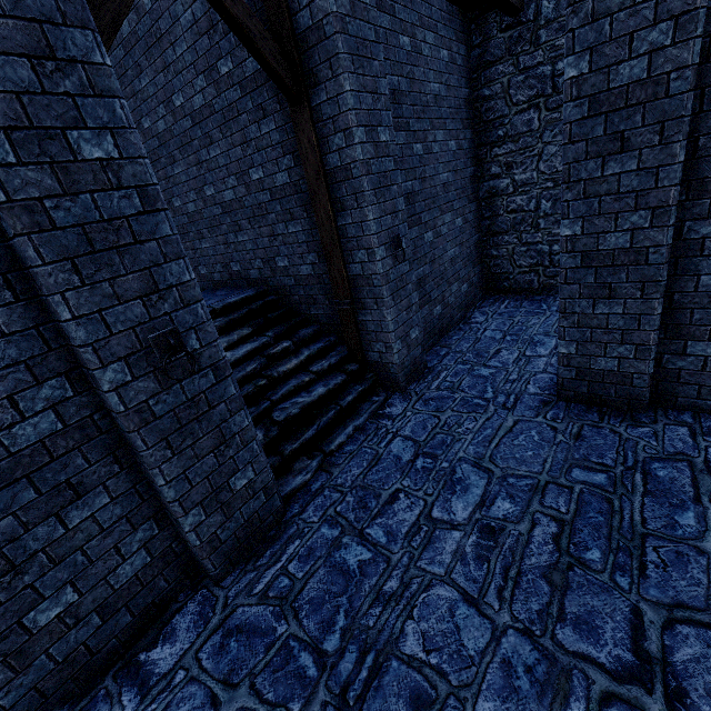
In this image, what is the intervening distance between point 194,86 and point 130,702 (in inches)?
313

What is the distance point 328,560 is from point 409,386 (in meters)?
3.28

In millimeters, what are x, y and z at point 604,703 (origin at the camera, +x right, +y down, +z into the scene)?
(1565, 2185, 2230)

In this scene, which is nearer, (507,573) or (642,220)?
(507,573)

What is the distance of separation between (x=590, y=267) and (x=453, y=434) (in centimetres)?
260

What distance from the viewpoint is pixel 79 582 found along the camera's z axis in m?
2.84

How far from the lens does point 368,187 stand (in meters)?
4.77

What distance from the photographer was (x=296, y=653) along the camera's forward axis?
2840 millimetres

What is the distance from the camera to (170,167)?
734 cm

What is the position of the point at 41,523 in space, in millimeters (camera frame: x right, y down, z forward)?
(-2312, 1240, 2619)

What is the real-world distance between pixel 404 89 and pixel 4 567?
291 inches

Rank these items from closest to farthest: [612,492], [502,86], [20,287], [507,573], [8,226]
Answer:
[8,226], [20,287], [507,573], [612,492], [502,86]

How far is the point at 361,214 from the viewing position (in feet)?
16.3

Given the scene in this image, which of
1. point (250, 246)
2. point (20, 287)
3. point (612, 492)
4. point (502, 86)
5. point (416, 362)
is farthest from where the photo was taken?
point (502, 86)

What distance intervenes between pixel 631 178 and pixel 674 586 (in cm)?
363

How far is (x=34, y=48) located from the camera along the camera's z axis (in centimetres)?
214

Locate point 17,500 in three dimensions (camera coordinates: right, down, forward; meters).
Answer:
(-2.38, 1.02, 2.50)

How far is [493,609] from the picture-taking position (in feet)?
9.29

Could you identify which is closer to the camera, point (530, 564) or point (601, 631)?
point (601, 631)

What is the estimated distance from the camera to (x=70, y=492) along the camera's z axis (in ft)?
8.98

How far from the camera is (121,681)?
2924 mm

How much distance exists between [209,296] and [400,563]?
20.7 ft
